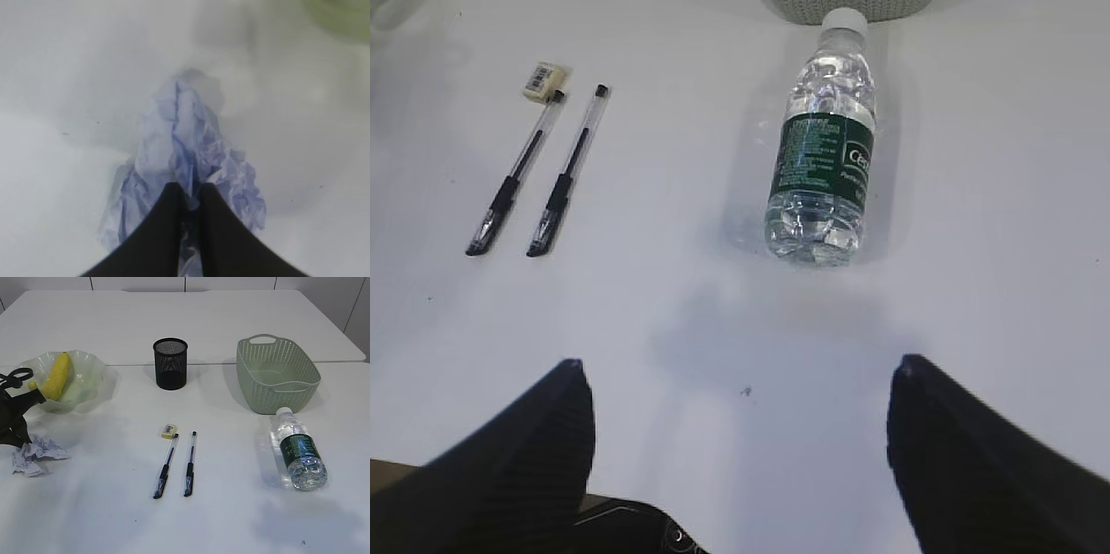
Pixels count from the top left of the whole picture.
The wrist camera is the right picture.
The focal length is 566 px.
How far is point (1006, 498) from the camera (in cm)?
7.2
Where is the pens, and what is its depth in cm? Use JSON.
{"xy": [515, 173], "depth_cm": 45.1}
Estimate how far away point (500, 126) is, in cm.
47.8
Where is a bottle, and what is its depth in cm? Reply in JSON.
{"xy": [824, 162], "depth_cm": 33.8}
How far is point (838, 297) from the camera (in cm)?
36.8
